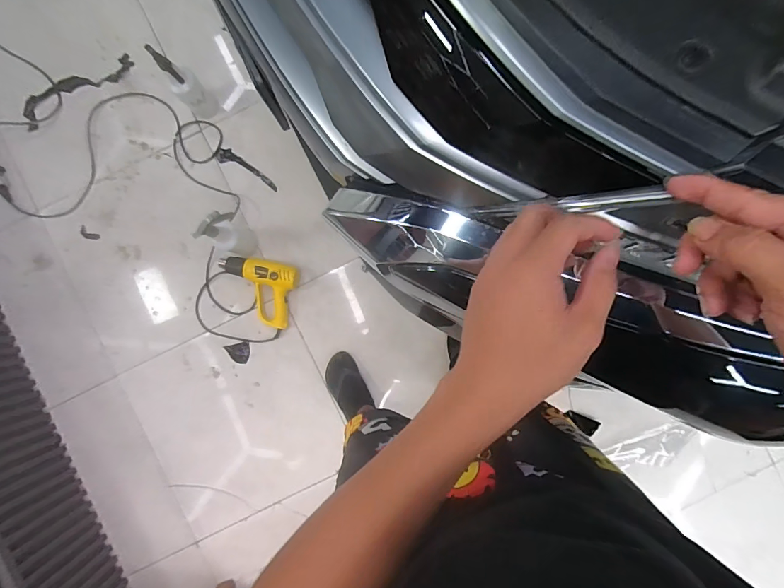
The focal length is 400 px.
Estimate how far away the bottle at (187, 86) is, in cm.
116.1
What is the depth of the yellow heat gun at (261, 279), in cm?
126.7
